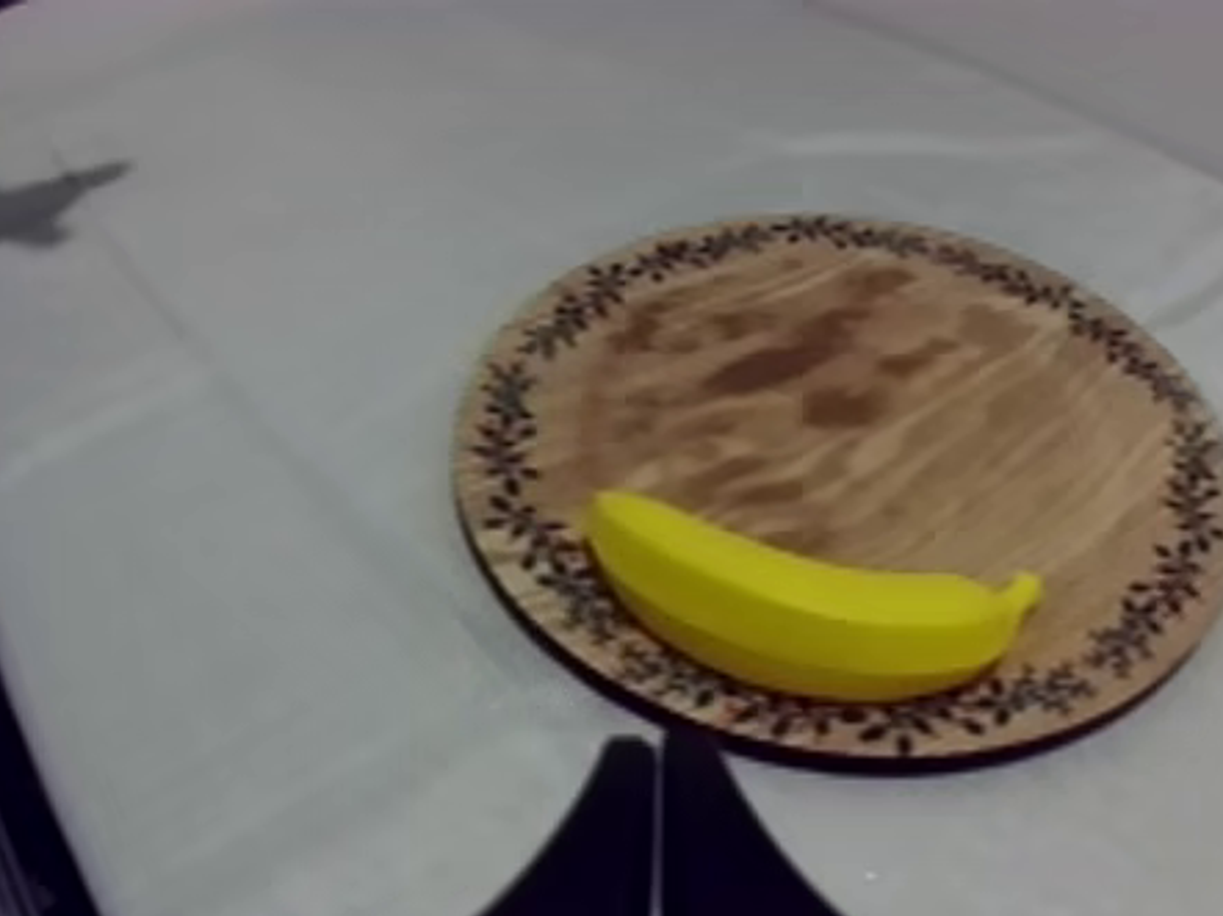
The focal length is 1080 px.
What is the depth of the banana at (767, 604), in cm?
32.2
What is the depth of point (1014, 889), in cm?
27.8
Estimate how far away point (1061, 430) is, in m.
0.41
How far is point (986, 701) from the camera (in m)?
0.31
